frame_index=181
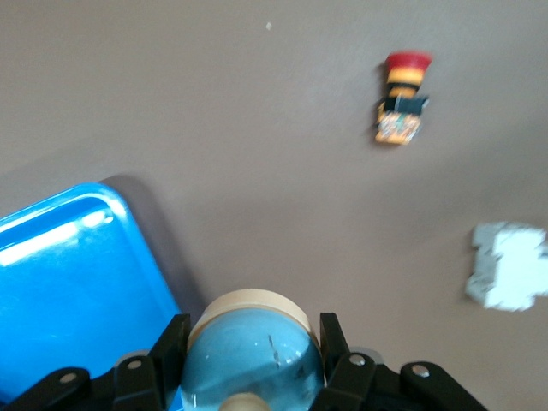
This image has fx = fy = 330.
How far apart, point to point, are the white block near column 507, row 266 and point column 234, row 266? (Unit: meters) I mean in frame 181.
0.265
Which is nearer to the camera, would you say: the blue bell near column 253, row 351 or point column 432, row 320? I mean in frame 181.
blue bell near column 253, row 351
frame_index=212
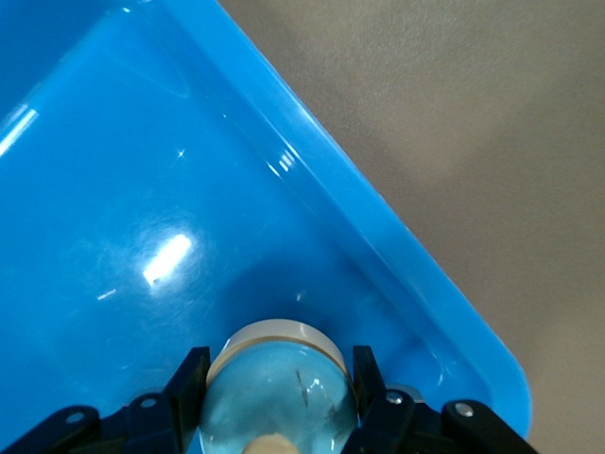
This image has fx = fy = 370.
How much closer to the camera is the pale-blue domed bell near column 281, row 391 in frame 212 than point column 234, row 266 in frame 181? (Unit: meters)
0.225
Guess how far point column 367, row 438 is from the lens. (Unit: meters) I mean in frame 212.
0.087
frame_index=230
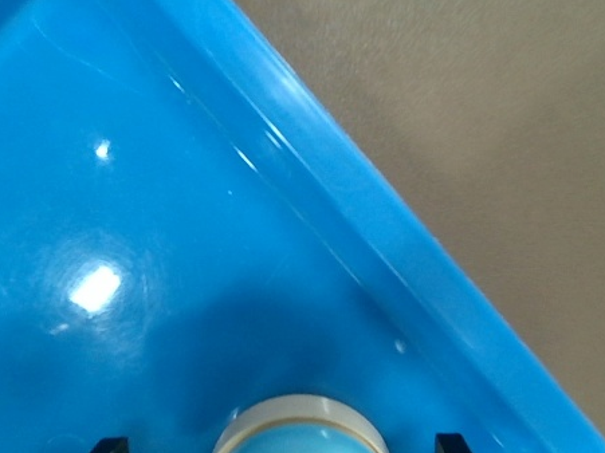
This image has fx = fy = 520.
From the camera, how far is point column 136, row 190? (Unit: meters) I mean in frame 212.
0.161
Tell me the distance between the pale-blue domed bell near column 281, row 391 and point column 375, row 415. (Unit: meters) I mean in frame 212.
0.035
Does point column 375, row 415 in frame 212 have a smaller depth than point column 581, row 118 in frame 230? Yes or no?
Yes.
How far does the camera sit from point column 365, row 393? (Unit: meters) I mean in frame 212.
0.120
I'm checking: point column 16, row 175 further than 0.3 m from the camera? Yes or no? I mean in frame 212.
No.
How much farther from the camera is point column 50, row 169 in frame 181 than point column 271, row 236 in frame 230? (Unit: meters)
0.169
